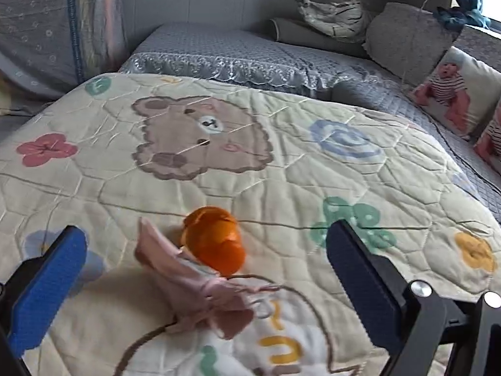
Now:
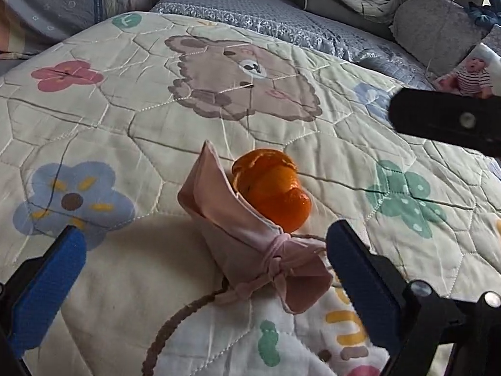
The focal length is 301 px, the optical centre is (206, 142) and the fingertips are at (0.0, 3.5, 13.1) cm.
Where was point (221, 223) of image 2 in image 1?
[165, 273]
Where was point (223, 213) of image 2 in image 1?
[166, 266]
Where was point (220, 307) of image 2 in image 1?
[171, 336]
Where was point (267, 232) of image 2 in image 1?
[201, 278]
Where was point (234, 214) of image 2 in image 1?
[173, 266]
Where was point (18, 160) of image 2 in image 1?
[13, 228]
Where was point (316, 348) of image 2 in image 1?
[251, 366]
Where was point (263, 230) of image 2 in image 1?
[197, 277]
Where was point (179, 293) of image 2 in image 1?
[139, 326]
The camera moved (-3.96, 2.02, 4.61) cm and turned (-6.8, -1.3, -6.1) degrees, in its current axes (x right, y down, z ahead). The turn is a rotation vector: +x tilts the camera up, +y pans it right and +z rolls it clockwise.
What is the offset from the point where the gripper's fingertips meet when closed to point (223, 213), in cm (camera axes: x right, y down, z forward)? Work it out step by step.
Same point in image 1: (166, 266)
Lens distortion: too large to triangulate
Depth by eye ~ 15.5 cm
Right of the camera = (x - centre x) * depth / focal length = (223 - 206) * 15.5 / 301 = 0.9 cm
Down from the camera = (y - centre y) * depth / focal length = (213 - 142) * 15.5 / 301 = 3.7 cm
From the fingertips = (right, down, depth) - fingertips = (0.9, 3.7, 15.5) - (0.0, 3.5, 13.1) = (0.9, 0.2, 2.4) cm
Is that point where the fingertips would close? no
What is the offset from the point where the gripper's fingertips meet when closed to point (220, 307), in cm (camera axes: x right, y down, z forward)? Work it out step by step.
Same point in image 1: (171, 336)
Lens distortion: too large to triangulate
Depth by eye ~ 13.8 cm
Right of the camera ~ 0.8 cm
Down from the camera ~ 8.5 cm
From the fingertips = (right, down, depth) - fingertips = (0.8, 8.5, 13.8) - (0.0, 3.5, 13.1) = (0.8, 5.0, 0.7) cm
Is that point where the fingertips would close? no
